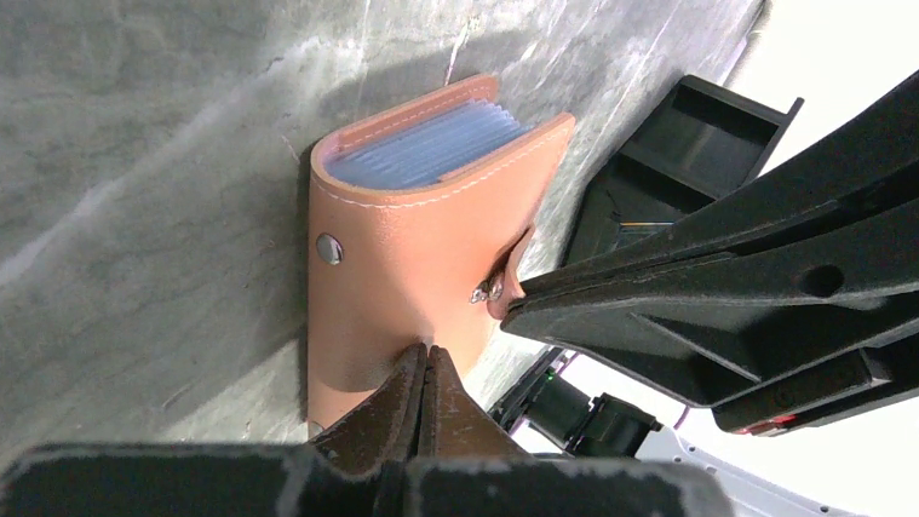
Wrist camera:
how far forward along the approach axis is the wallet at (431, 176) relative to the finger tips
0.4 in
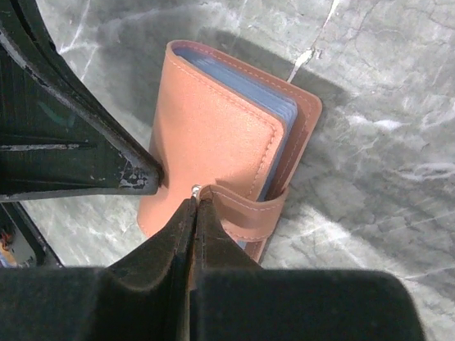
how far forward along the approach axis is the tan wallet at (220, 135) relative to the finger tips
0.8 in
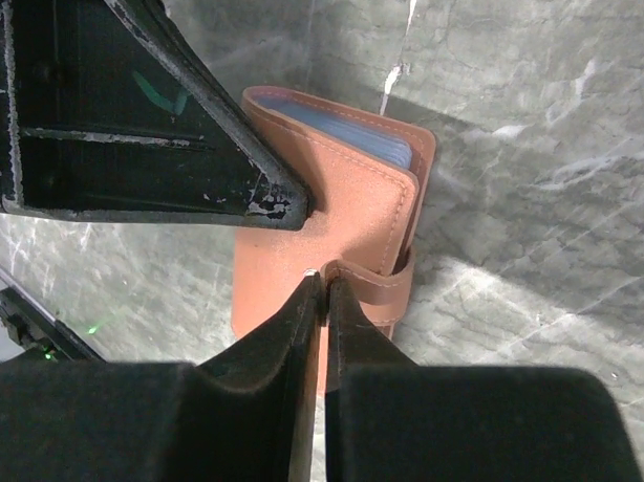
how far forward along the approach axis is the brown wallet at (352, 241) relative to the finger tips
0.4 in
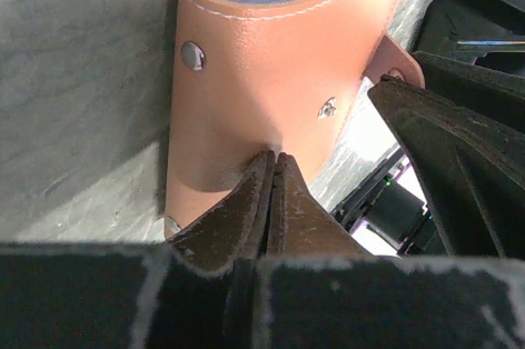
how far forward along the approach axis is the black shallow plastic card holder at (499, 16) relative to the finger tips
6.3 in
